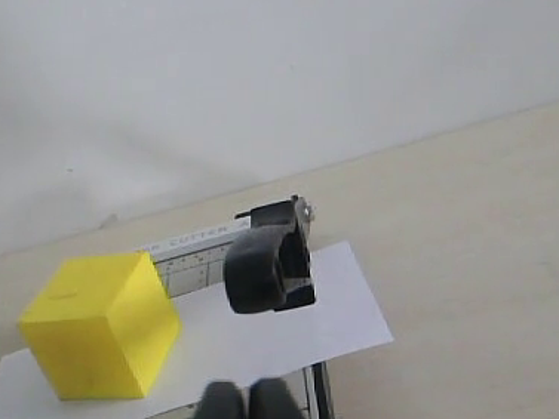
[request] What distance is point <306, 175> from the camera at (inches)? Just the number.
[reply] 27.1
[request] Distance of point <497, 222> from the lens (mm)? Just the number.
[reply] 530
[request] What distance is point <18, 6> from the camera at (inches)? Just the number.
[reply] 23.5
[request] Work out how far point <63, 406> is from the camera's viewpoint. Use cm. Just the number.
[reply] 43.0
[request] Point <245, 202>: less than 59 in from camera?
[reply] yes
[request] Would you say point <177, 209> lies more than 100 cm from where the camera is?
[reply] no
